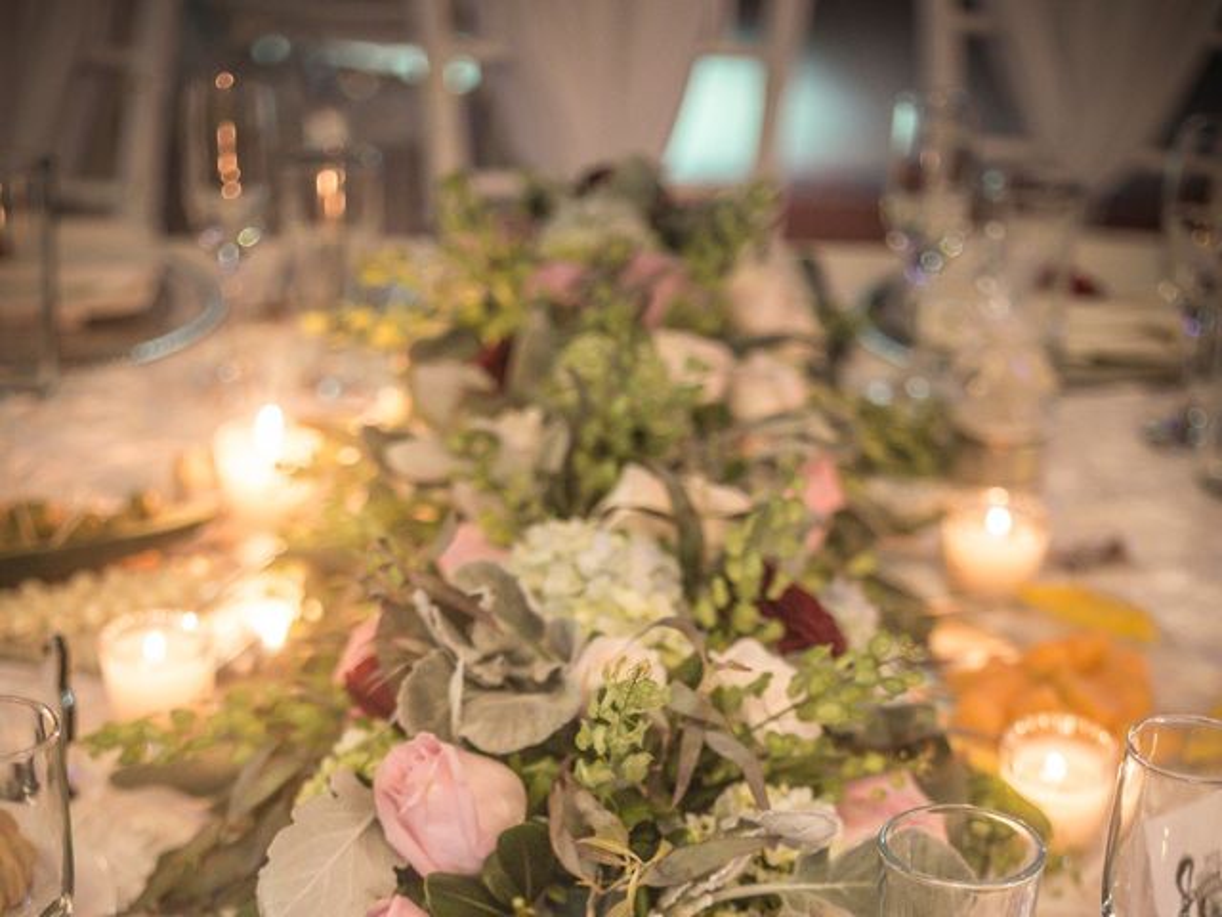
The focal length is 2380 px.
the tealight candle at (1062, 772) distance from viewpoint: 119.6 cm
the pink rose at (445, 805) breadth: 6.0 cm
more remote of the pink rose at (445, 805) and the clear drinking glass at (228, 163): the clear drinking glass
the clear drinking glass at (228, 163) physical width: 6.4 cm
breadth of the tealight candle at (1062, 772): 5.3 cm
